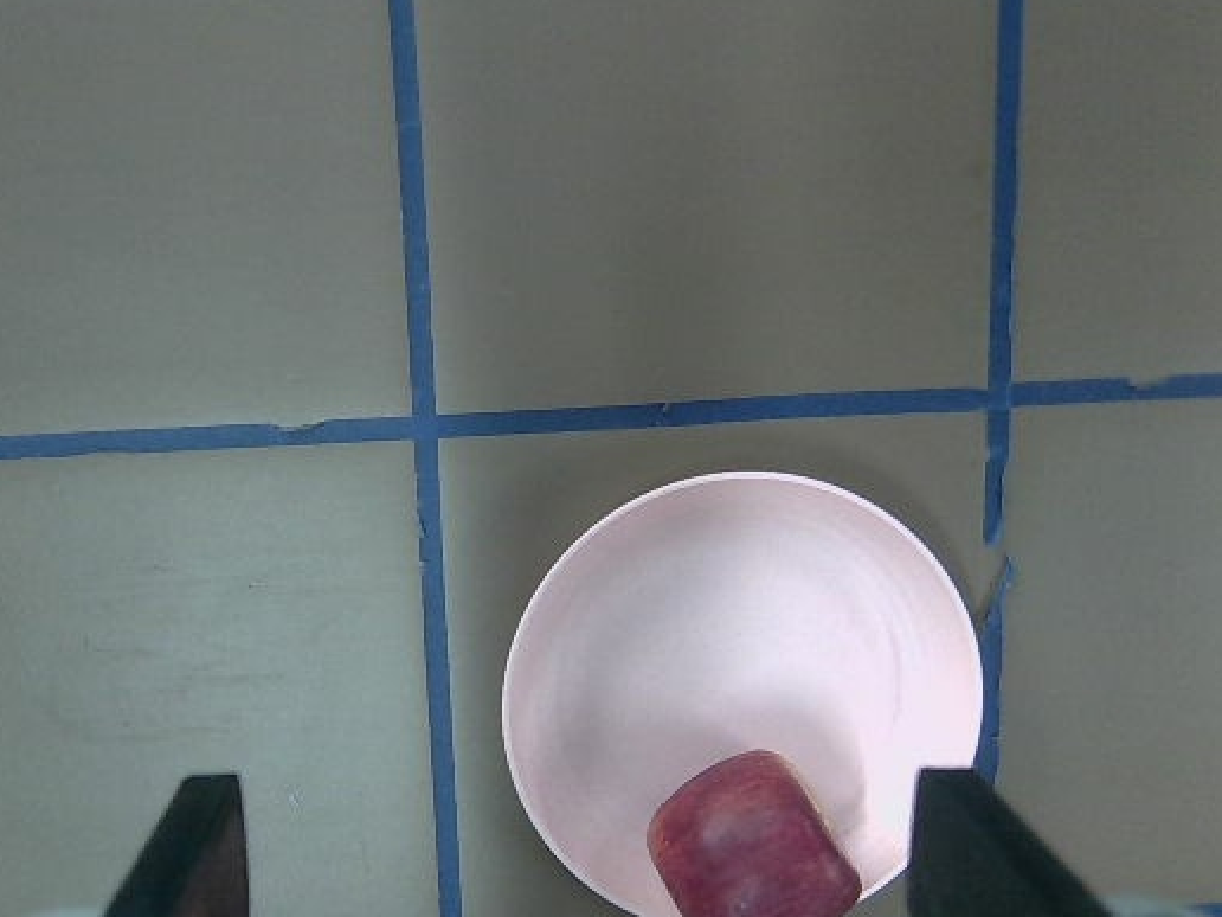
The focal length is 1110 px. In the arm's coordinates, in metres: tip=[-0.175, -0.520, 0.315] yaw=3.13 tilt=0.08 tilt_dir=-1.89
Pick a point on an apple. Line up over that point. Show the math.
Apple: pixel (751, 854)
Spot straight below the gripper: (523, 525)
Gap right in the image ≈ 0.083 m
Gap up in the image ≈ -0.118 m
Image right, in the arm's axes = (cos(yaw), sin(yaw)) = (cos(3.13), sin(3.13)) = (-1.000, 0.012)
Image up, in the arm's axes = (-sin(yaw), cos(yaw)) = (-0.012, -1.000)
Move = gap right × image right + gap up × image up = 0.083 × (-1.000, 0.012) + (-0.118) × (-0.012, -1.000) = (-0.082, 0.119) m
New position = tip + move = (-0.175, -0.520) + (-0.082, 0.119) = (-0.257, -0.401) m
Distance to move = √((-0.082)² + 0.119²) = 0.145 m
Lined up before moving (within 0.02 m)? 0.145 ≥ 0.02, so no
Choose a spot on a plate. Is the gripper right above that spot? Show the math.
Plate: pixel (737, 633)
Spot straight below the gripper: (523, 525)
Gap right in the image ≈ 0.091 m
Gap up in the image ≈ -0.048 m
Image right, in the arm's axes = (cos(yaw), sin(yaw)) = (cos(3.13), sin(3.13)) = (-1.000, 0.012)
Image up, in the arm's axes = (-sin(yaw), cos(yaw)) = (-0.012, -1.000)
Move = gap right × image right + gap up × image up = 0.091 × (-1.000, 0.012) + (-0.048) × (-0.012, -1.000) = (-0.090, 0.049) m
New position = tip + move = (-0.175, -0.520) + (-0.090, 0.049) = (-0.265, -0.471) m
Distance to move = √((-0.090)² + 0.049²) = 0.102 m
Lined up (within 0.02 m)? 0.102 ≥ 0.02, so no
